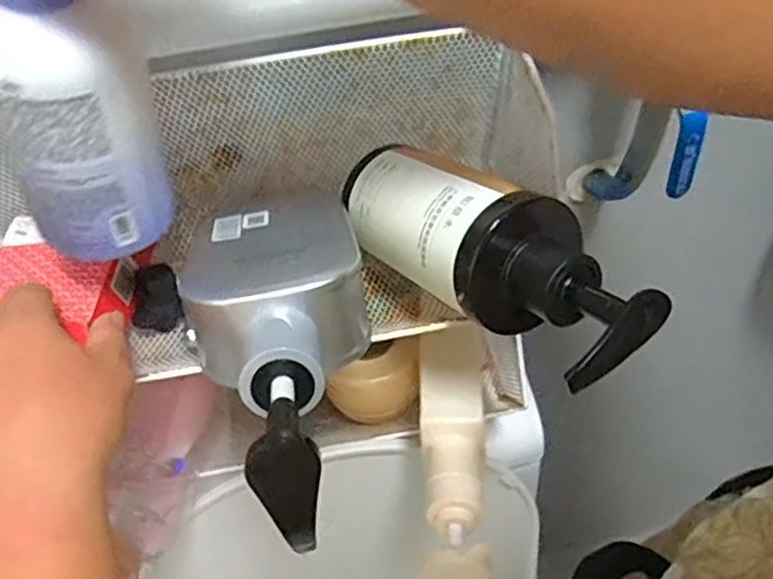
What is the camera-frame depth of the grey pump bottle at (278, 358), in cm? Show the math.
Edge pixels: (221, 211), (307, 552)
True size across the line of sight ≈ 17.2 cm
Size in the image = √((307 - 221)² + (552 - 211)²) = 352 px
Focal length ≈ 670 px
Depth = focal length × true size / size in the image = 670 × 17.2 / 352 = 32.7 cm
